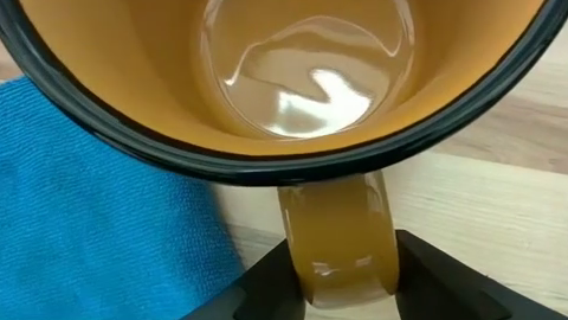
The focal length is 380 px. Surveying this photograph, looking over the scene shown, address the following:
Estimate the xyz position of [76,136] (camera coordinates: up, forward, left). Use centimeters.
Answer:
(1.0, 17.0, 8.8)

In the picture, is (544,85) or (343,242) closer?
(343,242)

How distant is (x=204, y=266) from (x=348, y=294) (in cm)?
7.9

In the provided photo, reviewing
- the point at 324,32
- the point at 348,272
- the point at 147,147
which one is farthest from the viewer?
the point at 324,32

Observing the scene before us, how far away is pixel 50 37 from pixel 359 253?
0.073 m

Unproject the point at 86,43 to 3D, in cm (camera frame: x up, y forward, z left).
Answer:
(2.3, 8.1, 3.9)

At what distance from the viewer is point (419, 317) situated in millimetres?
80

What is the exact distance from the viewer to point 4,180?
0.174 meters

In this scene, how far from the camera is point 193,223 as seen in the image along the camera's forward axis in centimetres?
15.4

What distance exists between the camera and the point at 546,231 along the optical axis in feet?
0.458

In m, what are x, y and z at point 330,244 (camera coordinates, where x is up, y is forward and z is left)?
(-0.019, 0.086, -0.011)

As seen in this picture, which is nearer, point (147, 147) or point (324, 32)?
point (147, 147)

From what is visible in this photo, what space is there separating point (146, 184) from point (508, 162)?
145mm

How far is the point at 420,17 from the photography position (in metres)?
0.125

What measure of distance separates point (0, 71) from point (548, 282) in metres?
0.250

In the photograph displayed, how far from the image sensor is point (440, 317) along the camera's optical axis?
70mm

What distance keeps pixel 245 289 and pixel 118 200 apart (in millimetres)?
110

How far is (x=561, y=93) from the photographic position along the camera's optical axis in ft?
0.479

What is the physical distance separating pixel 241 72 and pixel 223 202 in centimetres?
5.5

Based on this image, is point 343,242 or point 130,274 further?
point 130,274

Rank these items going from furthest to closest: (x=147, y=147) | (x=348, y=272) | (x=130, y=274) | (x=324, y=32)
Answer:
(x=130, y=274), (x=324, y=32), (x=348, y=272), (x=147, y=147)

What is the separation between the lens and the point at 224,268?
0.151 metres

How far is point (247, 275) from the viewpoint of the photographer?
7.7 cm
